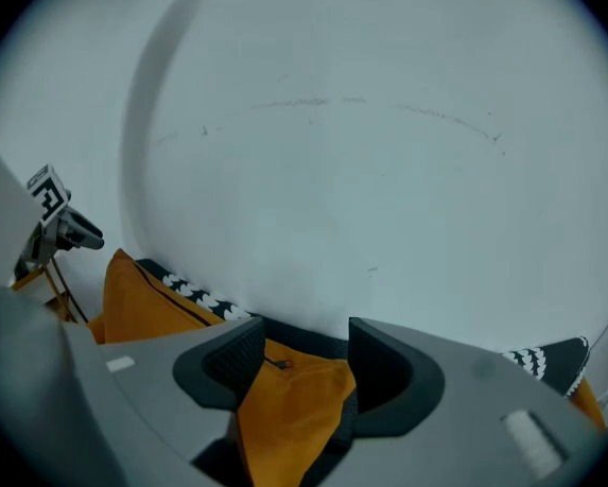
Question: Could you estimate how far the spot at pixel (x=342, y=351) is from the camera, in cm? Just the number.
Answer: 21

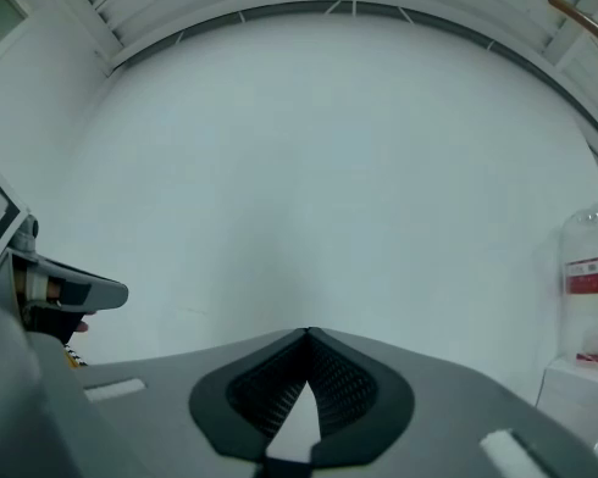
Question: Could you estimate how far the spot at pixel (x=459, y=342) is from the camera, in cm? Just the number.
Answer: 30

